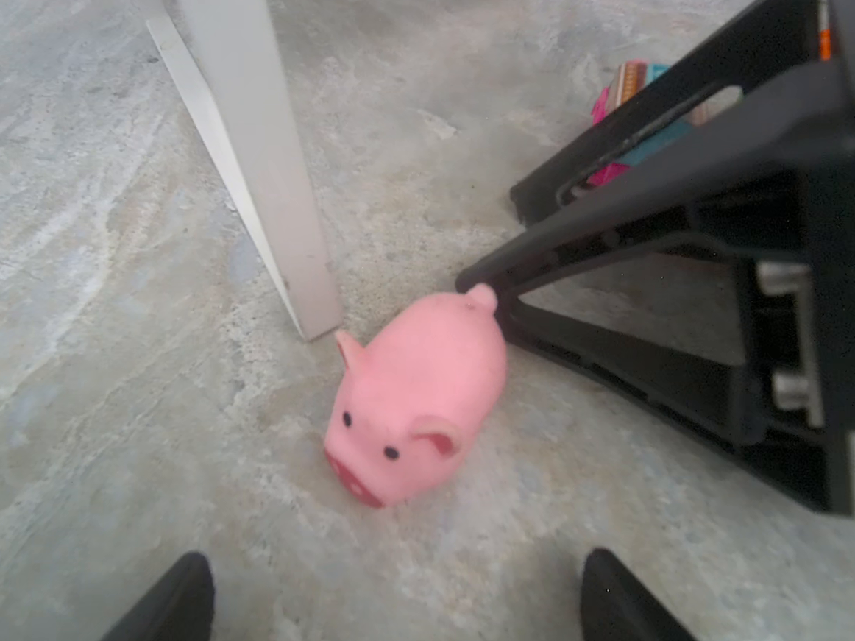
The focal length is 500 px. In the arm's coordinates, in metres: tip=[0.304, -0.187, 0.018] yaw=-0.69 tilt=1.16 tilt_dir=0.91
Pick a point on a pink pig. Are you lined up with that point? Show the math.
Pink pig: at (413, 398)
Spot straight below the gripper: (396, 588)
Gap right in the picture ~ 0.005 m
Gap up in the picture ~ 0.026 m
Picture right, in the arm's axes = (cos(yaw), sin(yaw)) = (cos(-0.69), sin(-0.69)) = (0.771, -0.637)
Picture up, in the arm's axes = (-sin(yaw), cos(yaw)) = (0.637, 0.771)
Move = gap right * picture right + gap up * picture up = 0.005 * (0.771, -0.637) + 0.026 * (0.637, 0.771) = (0.020, 0.017) m
New position = tip + move = (0.304, -0.187) + (0.020, 0.017) = (0.324, -0.170) m
Length of the move = sqrt(0.020**2 + 0.017**2) = 0.026 m
Lined up (within 0.02 m)? 0.026 >= 0.02, so no
